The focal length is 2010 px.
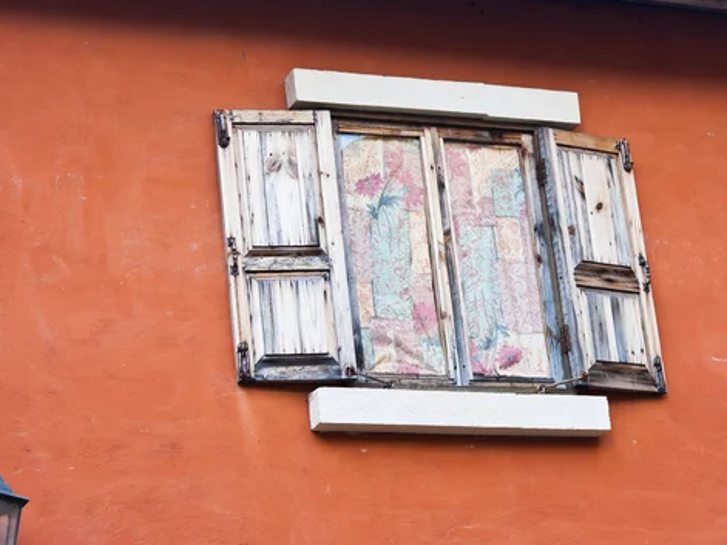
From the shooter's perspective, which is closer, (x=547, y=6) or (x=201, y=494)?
(x=201, y=494)

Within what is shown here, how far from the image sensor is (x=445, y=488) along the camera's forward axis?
321 inches

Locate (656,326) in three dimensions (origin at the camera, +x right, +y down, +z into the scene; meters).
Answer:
(1.30, 0.24, 8.86)

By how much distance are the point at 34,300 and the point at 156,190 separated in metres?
0.73

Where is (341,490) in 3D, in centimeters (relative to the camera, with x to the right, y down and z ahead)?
(-9, 87, 799)

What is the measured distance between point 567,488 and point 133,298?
198cm

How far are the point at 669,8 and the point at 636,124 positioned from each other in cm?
64

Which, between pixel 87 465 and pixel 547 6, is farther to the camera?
pixel 547 6

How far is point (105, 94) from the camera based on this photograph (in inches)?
327

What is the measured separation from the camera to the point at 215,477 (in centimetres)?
781

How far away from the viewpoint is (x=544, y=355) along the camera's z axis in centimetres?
859

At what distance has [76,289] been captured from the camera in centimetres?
793

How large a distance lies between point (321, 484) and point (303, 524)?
0.62 ft

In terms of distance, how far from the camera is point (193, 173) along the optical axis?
8331 millimetres

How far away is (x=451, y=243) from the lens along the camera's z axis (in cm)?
861

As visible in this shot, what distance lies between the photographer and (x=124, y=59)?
8404 mm

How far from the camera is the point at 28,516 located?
749 centimetres

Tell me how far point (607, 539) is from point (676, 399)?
787mm

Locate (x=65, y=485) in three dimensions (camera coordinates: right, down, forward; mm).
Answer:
(-1122, 803, 7572)

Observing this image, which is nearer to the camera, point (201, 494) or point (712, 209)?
point (201, 494)

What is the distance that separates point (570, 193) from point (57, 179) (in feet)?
7.51
